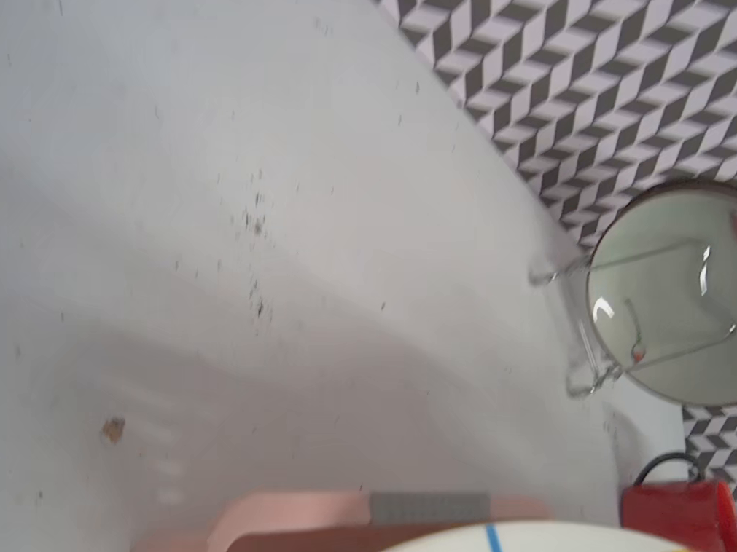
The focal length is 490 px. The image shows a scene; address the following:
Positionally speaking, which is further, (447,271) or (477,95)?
(477,95)

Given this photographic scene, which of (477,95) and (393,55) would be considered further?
(477,95)

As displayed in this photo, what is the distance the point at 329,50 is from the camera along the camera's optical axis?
41.0 centimetres

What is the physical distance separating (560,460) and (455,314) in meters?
0.201

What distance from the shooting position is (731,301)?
0.446 m

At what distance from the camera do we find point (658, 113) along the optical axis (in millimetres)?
560

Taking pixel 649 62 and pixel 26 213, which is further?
pixel 649 62

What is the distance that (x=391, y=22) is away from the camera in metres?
0.490

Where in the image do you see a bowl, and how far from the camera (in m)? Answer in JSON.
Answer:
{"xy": [699, 294], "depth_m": 0.460}

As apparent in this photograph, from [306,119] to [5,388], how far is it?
0.262 m

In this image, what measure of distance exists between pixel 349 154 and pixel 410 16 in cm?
17.1

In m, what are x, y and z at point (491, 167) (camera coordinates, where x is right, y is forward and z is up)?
(0.126, 0.579, 0.105)

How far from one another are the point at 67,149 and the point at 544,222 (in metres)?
0.558

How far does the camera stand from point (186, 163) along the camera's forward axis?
10.67 inches

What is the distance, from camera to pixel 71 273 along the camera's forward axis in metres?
0.200

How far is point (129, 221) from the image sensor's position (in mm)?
231

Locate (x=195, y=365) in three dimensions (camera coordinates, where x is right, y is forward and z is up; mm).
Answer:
(-87, 233, -42)

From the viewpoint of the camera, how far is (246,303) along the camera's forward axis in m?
0.271
